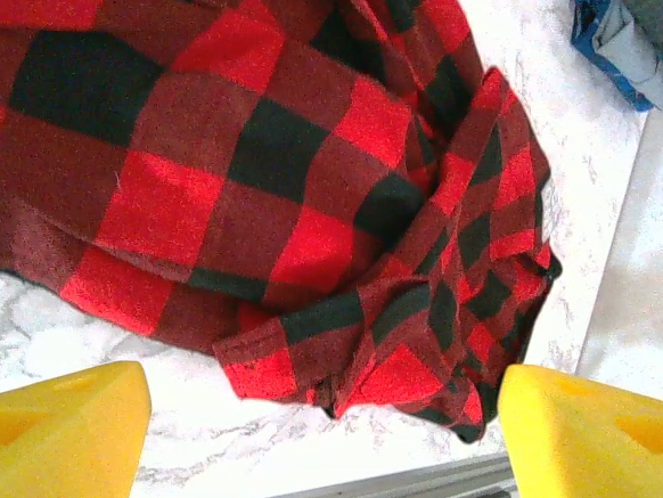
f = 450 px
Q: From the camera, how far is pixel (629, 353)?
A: 0.680 m
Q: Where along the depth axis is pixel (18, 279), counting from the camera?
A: 0.162 m
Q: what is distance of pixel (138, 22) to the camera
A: 0.157 m
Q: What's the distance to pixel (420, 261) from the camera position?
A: 0.254 m
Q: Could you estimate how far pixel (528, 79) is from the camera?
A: 0.406 m
